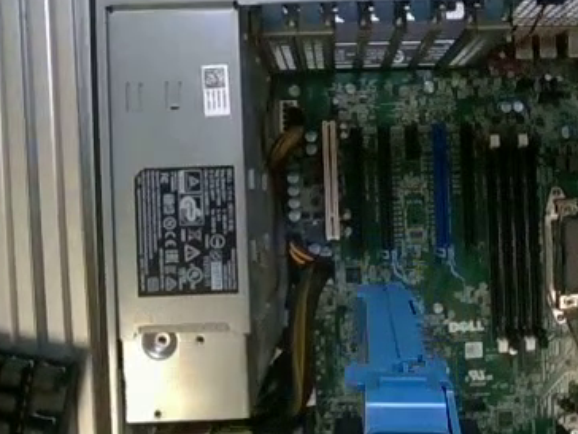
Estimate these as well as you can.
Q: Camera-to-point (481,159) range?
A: Approximately 45.6 cm
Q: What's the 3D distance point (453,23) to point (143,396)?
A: Approximately 26.1 cm
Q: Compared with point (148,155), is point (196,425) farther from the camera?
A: Yep
